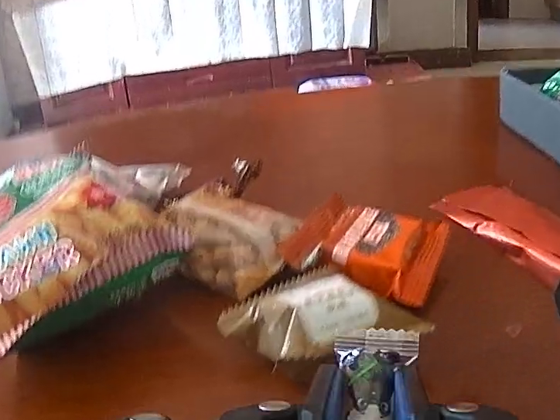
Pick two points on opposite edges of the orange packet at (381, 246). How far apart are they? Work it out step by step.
Real span ~ 7.1 cm
Endpoints: (306, 218), (438, 268)
Span in pixels = sqrt((438 - 306)**2 + (268 - 218)**2) = 141 px
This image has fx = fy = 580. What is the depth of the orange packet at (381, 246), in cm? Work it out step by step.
Distance from the camera = focal length * real span / span in pixels = 580 * 7.1 / 141 = 29.2 cm
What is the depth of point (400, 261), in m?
0.260
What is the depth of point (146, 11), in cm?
174.4
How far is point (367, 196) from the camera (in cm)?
35.6
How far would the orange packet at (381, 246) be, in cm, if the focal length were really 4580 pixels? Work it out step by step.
Distance from the camera = focal length * real span / span in pixels = 4580 * 7.1 / 141 = 230.6 cm
